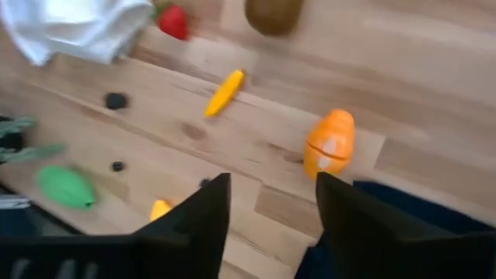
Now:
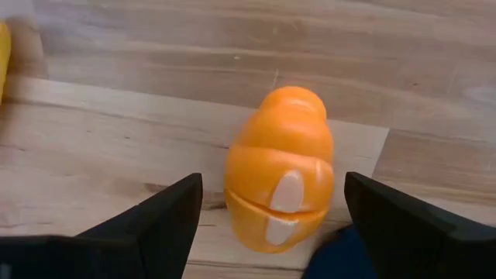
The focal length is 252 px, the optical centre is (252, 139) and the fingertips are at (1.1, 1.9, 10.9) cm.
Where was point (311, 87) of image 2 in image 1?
[352, 112]
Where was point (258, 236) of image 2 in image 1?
[315, 163]
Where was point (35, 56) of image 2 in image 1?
[247, 84]
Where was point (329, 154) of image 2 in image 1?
[350, 137]
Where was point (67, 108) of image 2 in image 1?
[252, 105]
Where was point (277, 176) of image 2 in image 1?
[327, 139]
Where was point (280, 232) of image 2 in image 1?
[324, 163]
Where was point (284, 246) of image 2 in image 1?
[324, 169]
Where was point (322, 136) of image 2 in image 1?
[349, 129]
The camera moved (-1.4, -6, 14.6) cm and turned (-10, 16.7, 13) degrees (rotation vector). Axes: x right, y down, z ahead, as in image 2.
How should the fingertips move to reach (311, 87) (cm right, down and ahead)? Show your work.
In image 1: (352, 112)
Lens distortion: small
With the camera's turn undone = (352, 112) rotated by (10, -16.7, -13) degrees = (263, 56)
Disparity in x = 263 - 311 = -48 px
Pixels from centre = 263 - 252 = 11 px
Depth = (focal length * move right - pixels from centre * move ahead) / disparity = (252 * (-1.4) - 11 * 14.6) / (-48) = (-352.8 - 160.6) / (-48) = -513.4 / (-48) = 10.7 cm
Right of the camera = (x - centre x) * depth / focal length = (311 - 252) * 10.7 / 252 = 2.5 cm
Down from the camera = (y - centre y) * depth / focal length = (87 - 139) * 10.7 / 252 = -2.2 cm
From the fingertips = (right, down, depth) - fingertips = (2.5, -2.2, 10.7) - (1.1, 1.9, 10.9) = (1.4, -4.1, -0.2) cm
Would closing now pinch that exact spot? no
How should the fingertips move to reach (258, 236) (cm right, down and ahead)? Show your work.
In image 1: (315, 163)
Lens distortion: small
With the camera's turn undone = (315, 163) rotated by (10, -16.7, -13) degrees = (239, 113)
Disparity in y = 113 - 236 = -123 px
Pixels from centre = 113 - 139 = -26 px
Depth = (focal length * move down - pixels from centre * move ahead) / disparity = (252 * (-6) - (-26) * 14.6) / (-123) = (-1512 - (-379.6)) / (-123) = -1132.4 / (-123) = 9.2 cm
Right of the camera = (x - centre x) * depth / focal length = (258 - 252) * 9.2 / 252 = 0.2 cm
Down from the camera = (y - centre y) * depth / focal length = (236 - 139) * 9.2 / 252 = 3.5 cm
From the fingertips = (right, down, depth) - fingertips = (0.2, 3.5, 9.2) - (1.1, 1.9, 10.9) = (-0.9, 1.6, -1.7) cm
Would closing now pinch that exact spot? maybe
